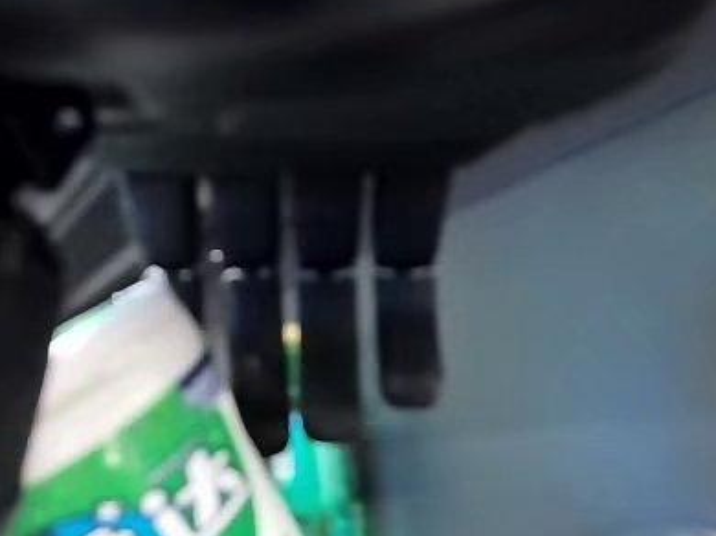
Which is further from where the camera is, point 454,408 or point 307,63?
point 454,408

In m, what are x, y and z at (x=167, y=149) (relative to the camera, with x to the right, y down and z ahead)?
(-0.027, -0.017, 0.077)

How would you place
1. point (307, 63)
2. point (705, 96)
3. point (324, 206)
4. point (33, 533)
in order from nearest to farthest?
point (307, 63), point (33, 533), point (324, 206), point (705, 96)

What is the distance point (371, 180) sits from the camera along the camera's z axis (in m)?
0.117

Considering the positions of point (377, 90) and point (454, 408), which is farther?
point (454, 408)

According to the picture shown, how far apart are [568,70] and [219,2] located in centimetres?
3.8

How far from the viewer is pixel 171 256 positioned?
0.119m

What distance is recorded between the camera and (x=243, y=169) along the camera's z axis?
0.290 feet

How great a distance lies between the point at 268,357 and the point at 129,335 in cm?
4.6

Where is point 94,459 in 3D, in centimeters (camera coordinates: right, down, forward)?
(-4.1, 3.0, 8.2)

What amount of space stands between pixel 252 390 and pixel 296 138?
0.073 m

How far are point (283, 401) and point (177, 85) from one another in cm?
8.8

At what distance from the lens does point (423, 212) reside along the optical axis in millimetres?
120

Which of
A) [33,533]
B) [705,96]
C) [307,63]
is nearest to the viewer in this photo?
[307,63]

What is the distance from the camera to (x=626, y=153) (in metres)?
0.370

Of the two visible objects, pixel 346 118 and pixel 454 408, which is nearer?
pixel 346 118

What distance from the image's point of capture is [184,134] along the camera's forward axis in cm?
7.2

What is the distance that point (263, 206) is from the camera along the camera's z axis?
0.380 ft

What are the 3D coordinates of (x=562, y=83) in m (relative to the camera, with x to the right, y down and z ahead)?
(0.023, -0.021, 0.066)

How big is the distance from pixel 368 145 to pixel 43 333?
1.93 inches

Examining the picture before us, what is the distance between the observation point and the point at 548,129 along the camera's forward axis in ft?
1.341

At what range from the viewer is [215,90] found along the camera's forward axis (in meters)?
0.059
